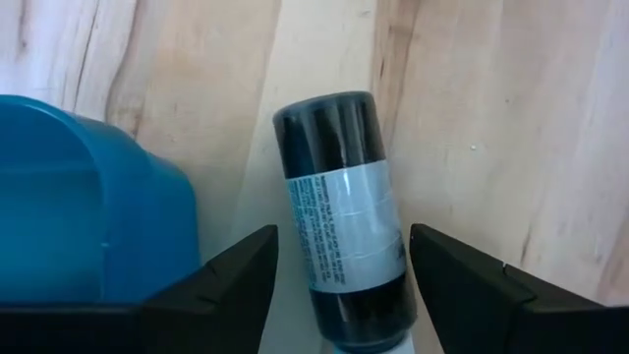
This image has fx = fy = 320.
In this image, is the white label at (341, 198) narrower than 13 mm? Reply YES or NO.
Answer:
NO
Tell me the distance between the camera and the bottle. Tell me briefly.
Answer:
86 mm or so.
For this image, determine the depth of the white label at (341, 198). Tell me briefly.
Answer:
87 mm from the camera.
